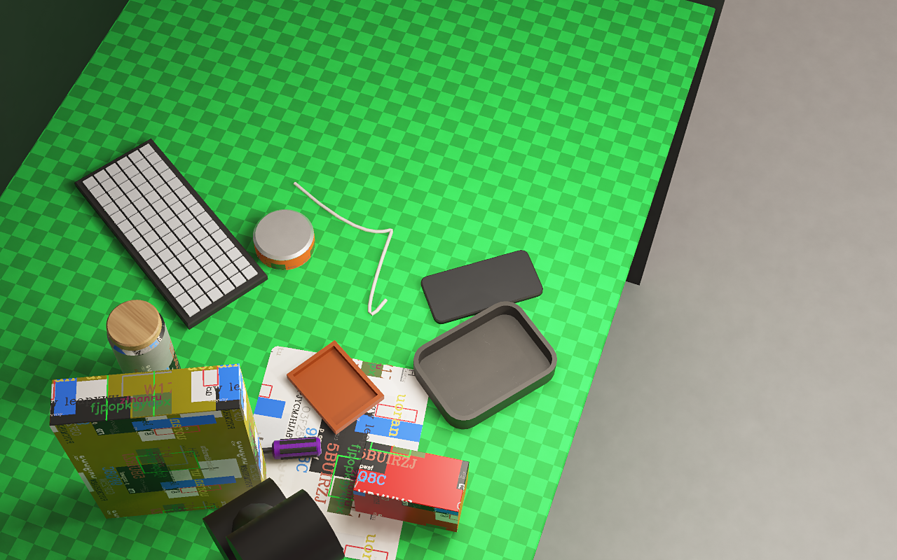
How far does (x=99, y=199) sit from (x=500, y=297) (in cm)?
59.0

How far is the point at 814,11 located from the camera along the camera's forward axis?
322.4 centimetres

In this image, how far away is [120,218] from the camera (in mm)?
1794

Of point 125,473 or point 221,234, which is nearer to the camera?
point 125,473

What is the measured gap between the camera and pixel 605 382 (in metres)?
2.676

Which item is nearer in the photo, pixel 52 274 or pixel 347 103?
pixel 52 274

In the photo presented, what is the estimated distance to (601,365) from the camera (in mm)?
2697

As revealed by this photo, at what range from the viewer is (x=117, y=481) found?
4.882ft

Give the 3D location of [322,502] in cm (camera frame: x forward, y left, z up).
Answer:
(160.1, 15.9, -28.2)

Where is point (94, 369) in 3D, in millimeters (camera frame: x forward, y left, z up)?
(1691, 472, -119)

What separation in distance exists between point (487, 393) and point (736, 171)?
1.481 m

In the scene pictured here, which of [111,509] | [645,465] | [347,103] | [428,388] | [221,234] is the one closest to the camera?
[111,509]

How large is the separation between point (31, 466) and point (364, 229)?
1.807ft

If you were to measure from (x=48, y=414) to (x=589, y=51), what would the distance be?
97.7 centimetres

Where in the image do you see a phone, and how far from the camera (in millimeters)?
(481, 286), 1759 millimeters

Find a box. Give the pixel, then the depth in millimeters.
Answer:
(160, 438), 1397 millimeters

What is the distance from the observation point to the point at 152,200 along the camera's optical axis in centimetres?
181.0

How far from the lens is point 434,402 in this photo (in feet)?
5.477

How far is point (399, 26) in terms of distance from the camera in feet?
6.594
